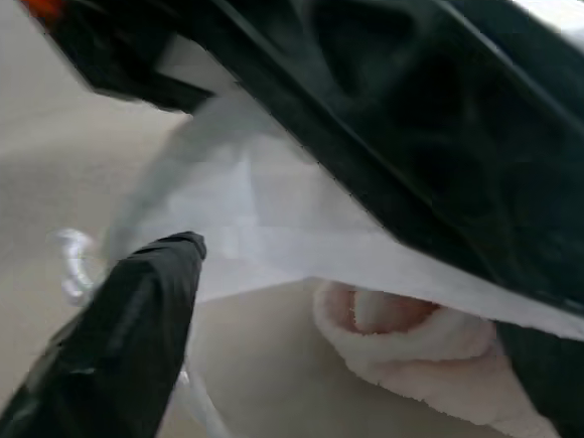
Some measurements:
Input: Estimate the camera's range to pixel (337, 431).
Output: approximately 120 millimeters
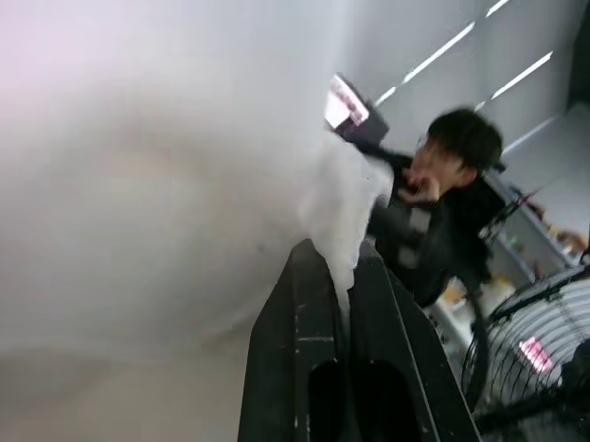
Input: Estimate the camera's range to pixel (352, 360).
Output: approximately 63 millimeters
